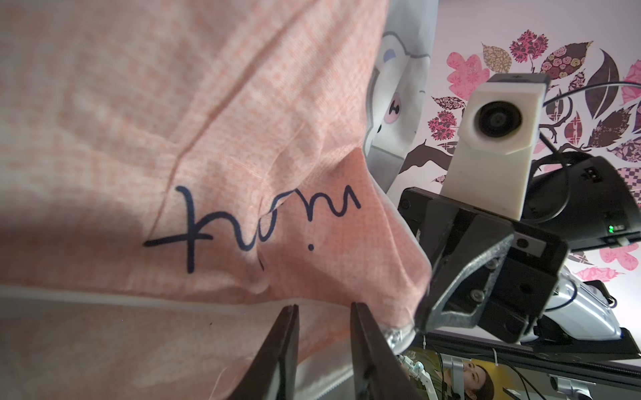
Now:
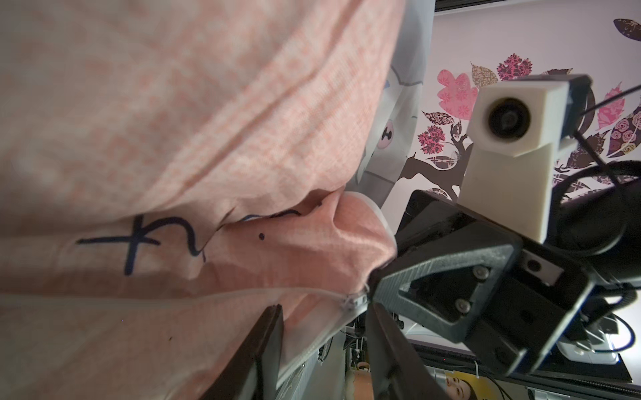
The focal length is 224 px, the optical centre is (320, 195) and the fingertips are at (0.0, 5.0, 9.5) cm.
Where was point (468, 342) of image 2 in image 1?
[482, 323]
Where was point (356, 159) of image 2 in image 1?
[359, 117]
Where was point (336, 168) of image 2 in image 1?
[340, 122]
